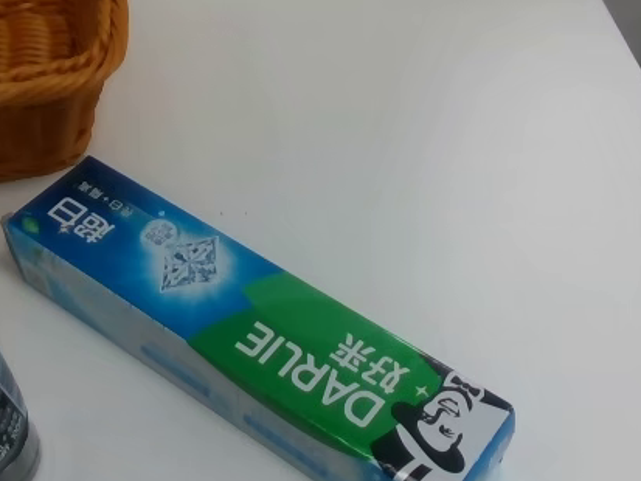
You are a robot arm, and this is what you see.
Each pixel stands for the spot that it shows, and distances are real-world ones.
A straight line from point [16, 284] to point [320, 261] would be 6 inches long.
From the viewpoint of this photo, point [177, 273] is 16 inches away.
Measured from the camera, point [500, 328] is 18 inches away.
